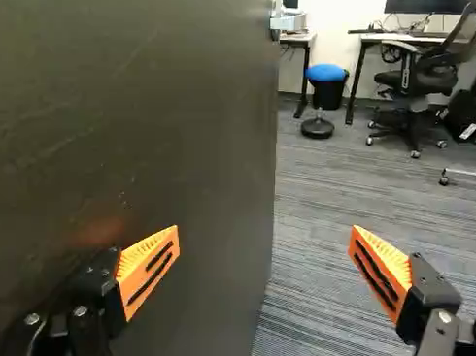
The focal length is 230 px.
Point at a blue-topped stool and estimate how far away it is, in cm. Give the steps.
Location: (327, 78)
Opposite edges: (321, 138), (328, 64)
Size in pixels = √((328 - 321)² + (138 - 64)²) = 74 px
Actual size ≈ 59.7 cm
Depth = focal length · actual size / size in pixels = 230 · 59.7 / 74 = 185.6 cm
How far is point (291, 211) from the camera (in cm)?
140.0
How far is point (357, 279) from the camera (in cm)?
105.3
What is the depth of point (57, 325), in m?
0.10
